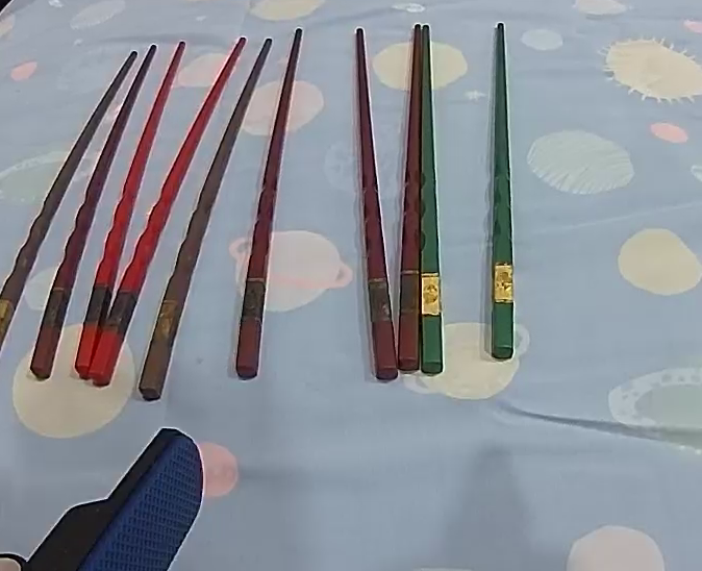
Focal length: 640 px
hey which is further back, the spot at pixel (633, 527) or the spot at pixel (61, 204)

The spot at pixel (61, 204).

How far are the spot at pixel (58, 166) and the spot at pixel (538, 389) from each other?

Roughly 26.0 centimetres.

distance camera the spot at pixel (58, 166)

Roughly 31.3 centimetres.

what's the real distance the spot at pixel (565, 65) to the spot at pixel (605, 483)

Roughly 24.6 centimetres.

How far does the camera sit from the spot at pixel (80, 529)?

Roughly 8.4 centimetres.

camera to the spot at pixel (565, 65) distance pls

Roughly 33.5 centimetres.

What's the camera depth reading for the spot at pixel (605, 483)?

Roughly 18.2 centimetres.

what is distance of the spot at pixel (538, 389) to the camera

Roughly 20.7 centimetres.

